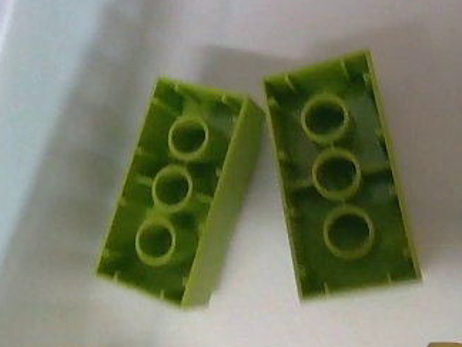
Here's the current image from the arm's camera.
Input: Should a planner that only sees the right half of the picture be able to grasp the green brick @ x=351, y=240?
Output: yes
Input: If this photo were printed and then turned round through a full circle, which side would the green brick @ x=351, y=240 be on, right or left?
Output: right
